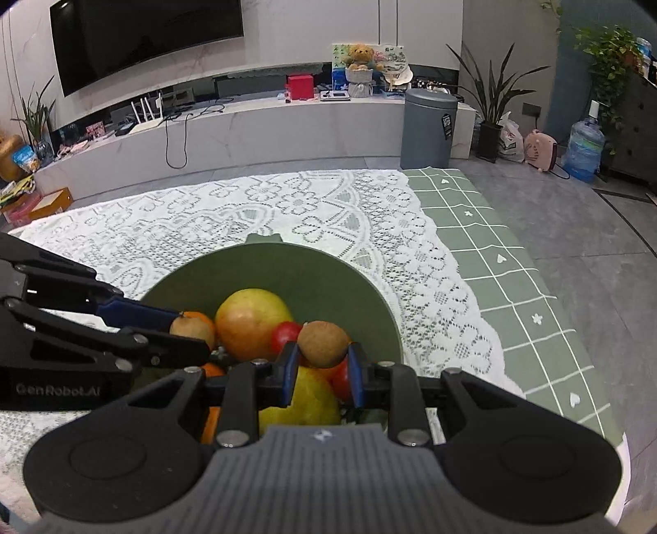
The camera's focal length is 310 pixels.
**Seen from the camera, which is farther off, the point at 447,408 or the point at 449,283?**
point at 449,283

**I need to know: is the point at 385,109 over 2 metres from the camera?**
no

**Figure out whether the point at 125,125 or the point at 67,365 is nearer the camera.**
point at 67,365

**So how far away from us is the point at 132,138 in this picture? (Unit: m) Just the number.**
1.296

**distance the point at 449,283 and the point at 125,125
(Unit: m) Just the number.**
1.918

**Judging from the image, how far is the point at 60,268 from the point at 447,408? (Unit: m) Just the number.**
0.195

